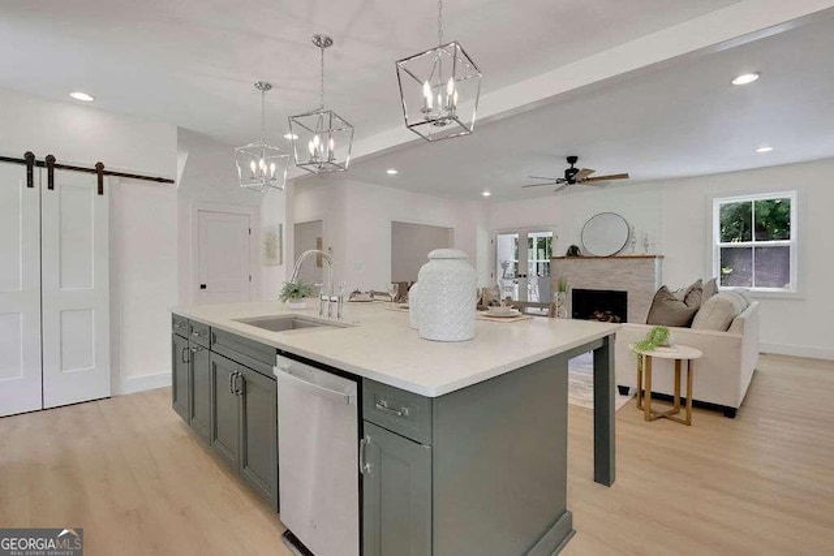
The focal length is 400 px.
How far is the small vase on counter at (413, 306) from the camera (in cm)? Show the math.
Edge pixels: (413, 283), (414, 329)
Physical size ≈ 21.4 cm
Apparent size = sqrt((414 - 413)^2 + (329 - 283)^2) = 46 px
Depth = focal length * physical size / apparent size = 400 * 21.4 / 46 = 186.1 cm
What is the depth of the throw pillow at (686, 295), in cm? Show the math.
Edge pixels: (673, 293), (702, 293)
Physical size ≈ 27.3 cm
Apparent size = 702 - 673 = 29 px
Depth = focal length * physical size / apparent size = 400 * 27.3 / 29 = 376.6 cm
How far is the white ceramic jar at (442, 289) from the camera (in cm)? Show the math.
Edge pixels: (446, 248), (446, 342)
Physical size ≈ 37.5 cm
Apparent size = 342 - 248 = 94 px
Depth = focal length * physical size / apparent size = 400 * 37.5 / 94 = 159.6 cm
